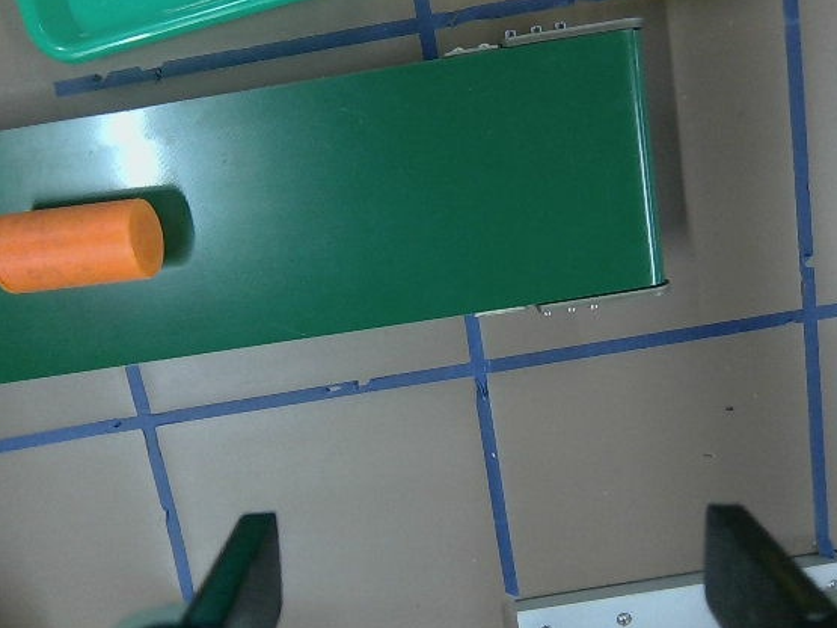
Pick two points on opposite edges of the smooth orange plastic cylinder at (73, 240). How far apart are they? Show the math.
True span ≈ 4.4 cm
Edge pixels: (70, 207), (79, 285)
Span in the image = sqrt((79 - 70)^2 + (285 - 207)^2) = 79 px
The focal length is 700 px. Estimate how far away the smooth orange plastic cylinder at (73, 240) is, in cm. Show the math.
Depth = focal length * true span / span in the image = 700 * 4.4 / 79 = 39.0 cm
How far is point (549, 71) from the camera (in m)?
0.392
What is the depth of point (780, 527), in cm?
52.8
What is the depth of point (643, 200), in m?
0.405
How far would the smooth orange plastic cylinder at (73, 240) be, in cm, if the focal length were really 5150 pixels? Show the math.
Depth = focal length * true span / span in the image = 5150 * 4.4 / 79 = 286.8 cm
